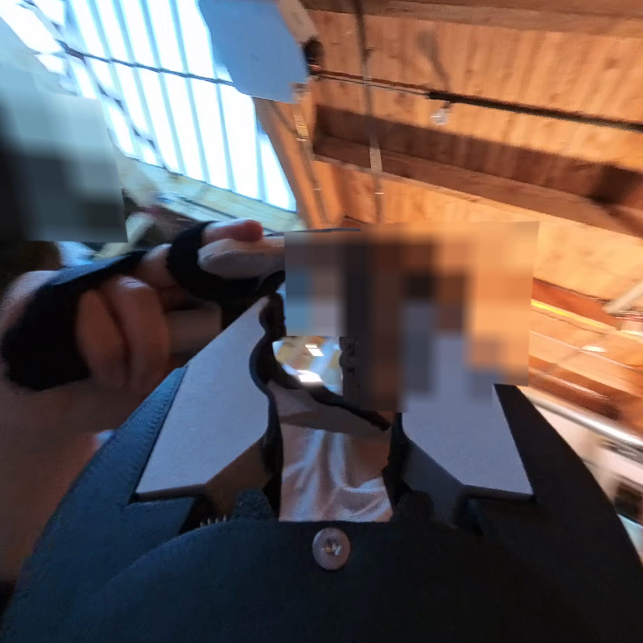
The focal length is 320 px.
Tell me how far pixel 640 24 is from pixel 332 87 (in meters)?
2.132

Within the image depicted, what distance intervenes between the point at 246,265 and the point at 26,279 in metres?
0.095

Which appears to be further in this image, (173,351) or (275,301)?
(173,351)

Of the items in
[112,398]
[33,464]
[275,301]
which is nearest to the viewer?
[275,301]

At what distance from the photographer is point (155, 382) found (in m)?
0.156

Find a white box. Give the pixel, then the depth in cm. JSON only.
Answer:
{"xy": [257, 37], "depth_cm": 184.3}

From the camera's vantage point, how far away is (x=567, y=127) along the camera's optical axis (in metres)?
2.109

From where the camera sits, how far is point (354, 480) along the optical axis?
1.399ft

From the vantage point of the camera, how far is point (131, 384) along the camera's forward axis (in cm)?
15.3

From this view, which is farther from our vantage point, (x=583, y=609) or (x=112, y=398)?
(x=112, y=398)

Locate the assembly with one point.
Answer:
[350,364]

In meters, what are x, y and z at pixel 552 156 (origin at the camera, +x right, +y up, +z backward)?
(1.736, 1.232, -2.306)

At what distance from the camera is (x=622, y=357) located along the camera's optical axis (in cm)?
356.5

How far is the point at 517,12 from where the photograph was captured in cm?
157.6

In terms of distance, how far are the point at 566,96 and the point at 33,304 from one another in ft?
9.413

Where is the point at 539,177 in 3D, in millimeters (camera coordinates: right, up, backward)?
(1769, 1160, -2497)

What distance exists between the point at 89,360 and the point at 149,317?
0.092 ft

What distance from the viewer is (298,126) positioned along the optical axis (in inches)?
116.83

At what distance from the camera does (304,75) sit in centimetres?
187.9
